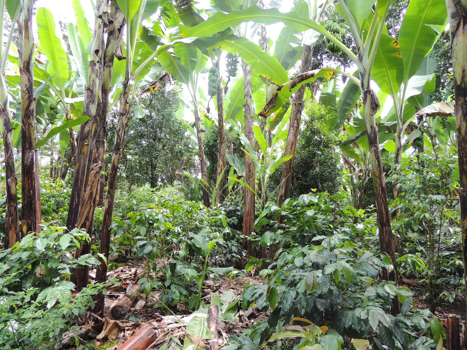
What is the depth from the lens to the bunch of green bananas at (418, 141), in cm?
448.4
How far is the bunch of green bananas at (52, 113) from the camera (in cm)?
384.2
